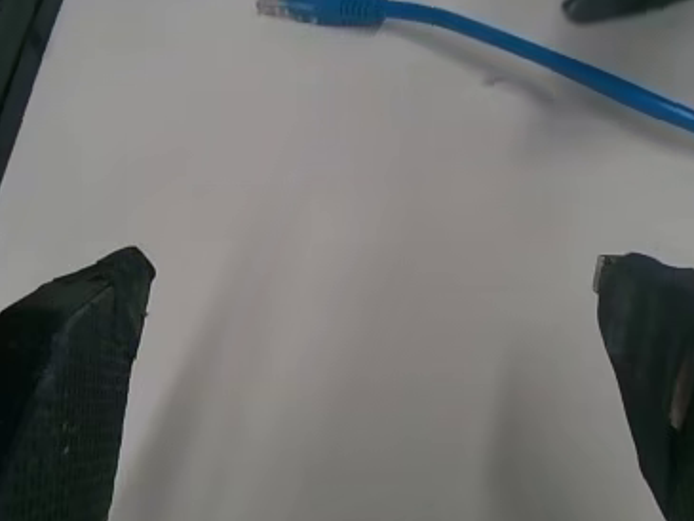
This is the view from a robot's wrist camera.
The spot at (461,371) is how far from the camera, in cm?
approximately 15.7 cm
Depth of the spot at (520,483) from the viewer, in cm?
approximately 14.3 cm
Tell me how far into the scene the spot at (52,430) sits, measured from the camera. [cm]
approximately 6.8 cm
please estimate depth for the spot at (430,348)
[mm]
approximately 162 mm
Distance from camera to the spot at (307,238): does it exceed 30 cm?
no
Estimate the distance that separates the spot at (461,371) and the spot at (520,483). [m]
approximately 0.025 m
